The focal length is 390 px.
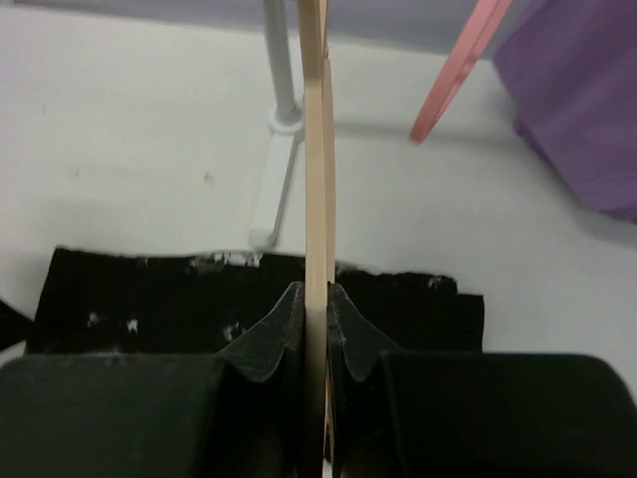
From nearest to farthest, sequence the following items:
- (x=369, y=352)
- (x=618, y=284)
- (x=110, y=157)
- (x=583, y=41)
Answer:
(x=369, y=352)
(x=583, y=41)
(x=618, y=284)
(x=110, y=157)

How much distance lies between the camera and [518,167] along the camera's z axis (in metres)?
0.51

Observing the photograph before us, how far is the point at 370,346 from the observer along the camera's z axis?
0.280ft

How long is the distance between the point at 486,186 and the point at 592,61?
0.573ft

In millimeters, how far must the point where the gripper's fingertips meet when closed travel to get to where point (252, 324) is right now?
305

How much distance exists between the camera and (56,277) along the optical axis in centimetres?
48.2

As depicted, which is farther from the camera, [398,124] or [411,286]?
[398,124]

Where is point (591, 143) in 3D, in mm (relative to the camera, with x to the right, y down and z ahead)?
(282, -95, 395)

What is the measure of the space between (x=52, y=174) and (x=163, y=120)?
0.572 ft

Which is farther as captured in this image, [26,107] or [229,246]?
[26,107]

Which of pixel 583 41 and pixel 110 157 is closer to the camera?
pixel 583 41

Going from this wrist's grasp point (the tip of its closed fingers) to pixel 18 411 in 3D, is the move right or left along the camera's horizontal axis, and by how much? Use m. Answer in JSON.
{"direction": "left", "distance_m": 0.024}

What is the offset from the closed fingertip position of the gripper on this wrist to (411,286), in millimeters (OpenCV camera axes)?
(107, 33, 284)

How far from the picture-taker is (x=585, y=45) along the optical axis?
36.8 cm

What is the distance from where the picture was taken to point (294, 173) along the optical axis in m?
0.53

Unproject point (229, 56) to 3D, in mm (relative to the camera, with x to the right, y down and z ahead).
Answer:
(-132, -280, 603)

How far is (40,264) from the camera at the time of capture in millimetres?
510

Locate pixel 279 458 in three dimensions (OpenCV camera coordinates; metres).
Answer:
(-0.007, 0.042, 0.074)

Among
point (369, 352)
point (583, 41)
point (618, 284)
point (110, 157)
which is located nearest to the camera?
point (369, 352)

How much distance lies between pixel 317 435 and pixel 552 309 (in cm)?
44.3

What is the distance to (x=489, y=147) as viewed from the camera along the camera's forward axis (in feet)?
1.71

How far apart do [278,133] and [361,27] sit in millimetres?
233

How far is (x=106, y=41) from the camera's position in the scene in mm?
631

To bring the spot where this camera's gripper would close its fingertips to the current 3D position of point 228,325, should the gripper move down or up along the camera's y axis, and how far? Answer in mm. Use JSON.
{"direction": "down", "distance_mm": 77}

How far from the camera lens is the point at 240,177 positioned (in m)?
0.53

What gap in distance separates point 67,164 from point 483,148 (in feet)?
1.91

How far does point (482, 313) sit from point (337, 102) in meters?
0.34
